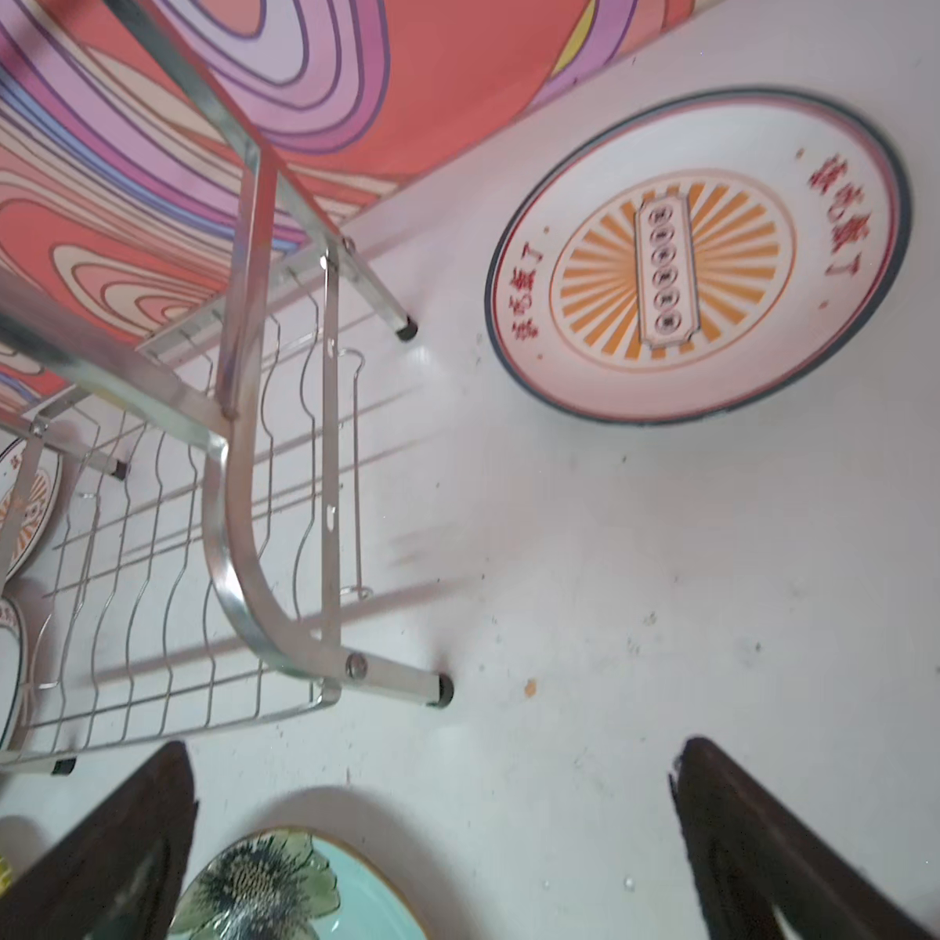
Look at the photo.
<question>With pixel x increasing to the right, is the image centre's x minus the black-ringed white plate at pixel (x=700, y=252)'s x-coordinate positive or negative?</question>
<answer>Negative</answer>
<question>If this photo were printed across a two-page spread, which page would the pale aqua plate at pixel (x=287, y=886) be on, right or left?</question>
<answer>Left</answer>
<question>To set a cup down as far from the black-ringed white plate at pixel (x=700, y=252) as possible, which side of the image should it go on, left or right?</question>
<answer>Left</answer>
